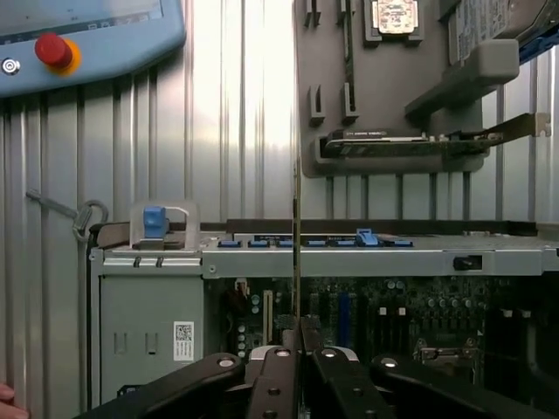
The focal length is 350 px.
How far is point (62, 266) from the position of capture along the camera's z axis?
0.379m

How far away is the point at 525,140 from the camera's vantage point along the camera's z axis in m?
0.396

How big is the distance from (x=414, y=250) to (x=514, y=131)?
159 mm

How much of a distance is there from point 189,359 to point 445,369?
292 mm

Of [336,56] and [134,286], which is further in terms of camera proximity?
[336,56]

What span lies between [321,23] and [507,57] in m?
0.202

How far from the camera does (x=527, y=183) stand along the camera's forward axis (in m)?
0.397

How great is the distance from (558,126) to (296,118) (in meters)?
0.308

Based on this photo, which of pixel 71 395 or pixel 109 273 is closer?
pixel 109 273

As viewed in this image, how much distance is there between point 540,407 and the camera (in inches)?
14.35

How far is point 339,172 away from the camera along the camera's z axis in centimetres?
38.3

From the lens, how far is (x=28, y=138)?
1.228 feet

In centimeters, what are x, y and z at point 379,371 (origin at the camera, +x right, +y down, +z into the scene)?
(2.8, 4.4, 9.6)

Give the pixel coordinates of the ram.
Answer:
[297, 253]

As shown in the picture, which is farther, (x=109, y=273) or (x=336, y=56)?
(x=336, y=56)

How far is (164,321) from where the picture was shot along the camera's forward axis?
0.221 m

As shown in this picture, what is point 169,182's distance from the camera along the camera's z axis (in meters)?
0.380

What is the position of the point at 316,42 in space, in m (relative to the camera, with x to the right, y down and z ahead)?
(0.042, -0.190, 0.378)
